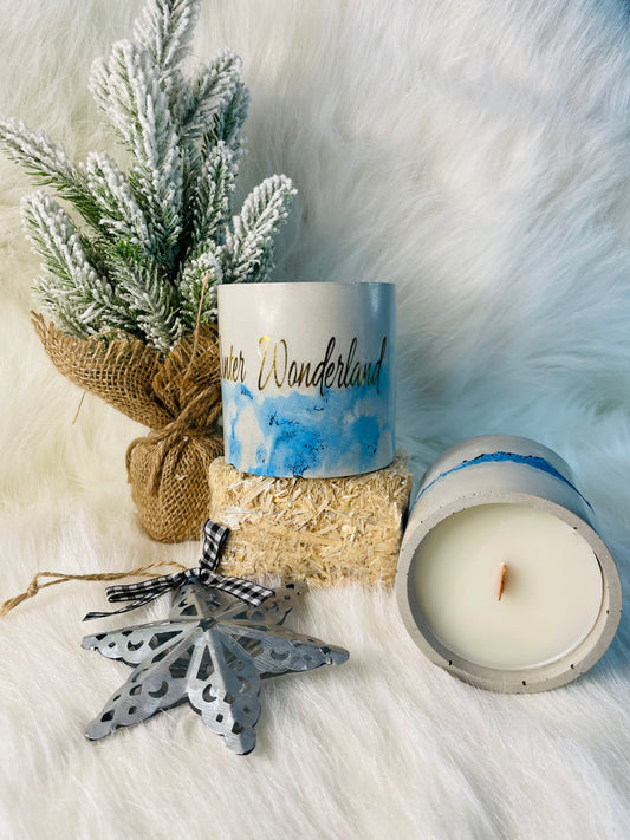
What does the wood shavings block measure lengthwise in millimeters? 90 mm
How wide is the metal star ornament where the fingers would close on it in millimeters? 108 mm
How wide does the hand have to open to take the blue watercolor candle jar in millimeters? 89 mm
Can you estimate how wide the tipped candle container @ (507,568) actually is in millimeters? 87 mm
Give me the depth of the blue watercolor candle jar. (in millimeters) 470 mm
